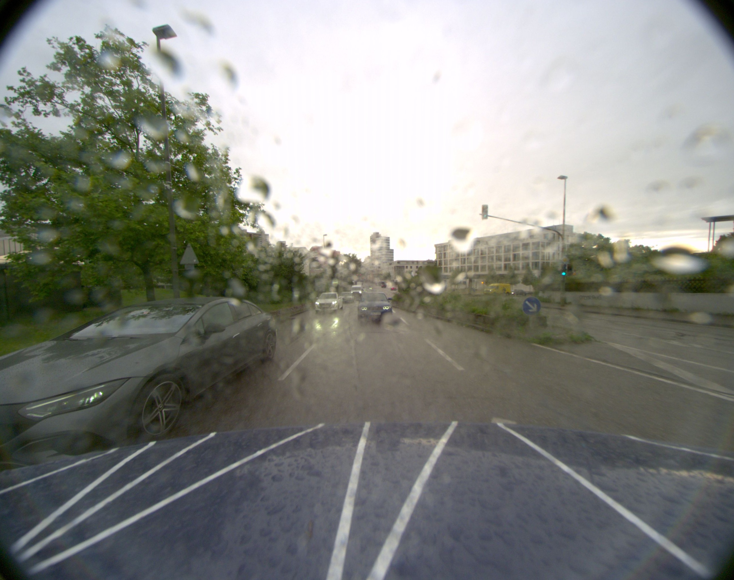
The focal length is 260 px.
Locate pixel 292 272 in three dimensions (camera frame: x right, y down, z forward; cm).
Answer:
(-690, -182, 2342)

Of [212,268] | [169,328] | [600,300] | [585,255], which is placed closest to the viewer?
[169,328]

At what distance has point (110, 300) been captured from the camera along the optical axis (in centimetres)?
2476

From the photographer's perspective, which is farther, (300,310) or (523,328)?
(300,310)

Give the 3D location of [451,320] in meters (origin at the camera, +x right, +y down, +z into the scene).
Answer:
(3.78, 1.26, 11.72)

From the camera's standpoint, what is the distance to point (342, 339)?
345 inches

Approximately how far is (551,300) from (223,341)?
87.3 ft

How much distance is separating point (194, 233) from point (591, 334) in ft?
51.1

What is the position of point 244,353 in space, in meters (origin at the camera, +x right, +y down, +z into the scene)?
(-2.25, 1.09, 4.66)

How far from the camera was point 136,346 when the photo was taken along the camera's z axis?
10.8 feet

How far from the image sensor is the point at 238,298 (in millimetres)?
18033

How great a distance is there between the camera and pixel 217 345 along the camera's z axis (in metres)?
3.96

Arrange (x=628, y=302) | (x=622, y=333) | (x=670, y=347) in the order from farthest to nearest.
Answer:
(x=628, y=302), (x=622, y=333), (x=670, y=347)

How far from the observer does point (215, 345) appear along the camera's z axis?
378cm

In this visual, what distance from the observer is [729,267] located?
1216 cm

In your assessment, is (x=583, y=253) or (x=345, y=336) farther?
(x=583, y=253)

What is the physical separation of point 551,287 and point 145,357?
2790 cm

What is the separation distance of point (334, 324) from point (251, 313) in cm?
688

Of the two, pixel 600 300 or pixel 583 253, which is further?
pixel 583 253

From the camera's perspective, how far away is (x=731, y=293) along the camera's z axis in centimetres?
1094

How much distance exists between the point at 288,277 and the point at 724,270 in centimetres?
2672

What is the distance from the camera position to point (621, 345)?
6875mm

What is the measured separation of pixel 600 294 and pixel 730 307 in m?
6.52
